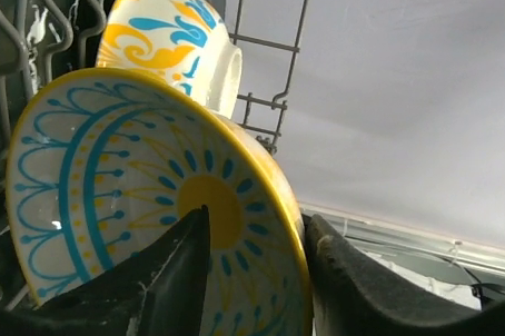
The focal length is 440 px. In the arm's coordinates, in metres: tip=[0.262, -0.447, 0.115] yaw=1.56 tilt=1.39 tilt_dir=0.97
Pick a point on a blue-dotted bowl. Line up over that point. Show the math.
Blue-dotted bowl: at (115, 154)
Going straight down, the gripper lands at: (42, 176)
Offset right in the image ≈ 0.014 m
Offset up in the image ≈ -0.004 m
Image right, in the arm's axes = (cos(yaw), sin(yaw)) = (cos(1.56), sin(1.56)) = (0.011, 1.000)
Image up, in the arm's axes = (-sin(yaw), cos(yaw)) = (-1.000, 0.011)
Move = offset right * image right + offset up * image up = 0.014 * (0.011, 1.000) + (-0.004) * (-1.000, 0.011) = (0.004, 0.014) m
Target = tip + move = (0.262, -0.447) + (0.004, 0.014) = (0.266, -0.433) m
Length of the move = sqrt(0.004^2 + 0.014^2) = 0.015 m
Lined up before moving (within 0.02 m)? 0.015 < 0.02, so yes
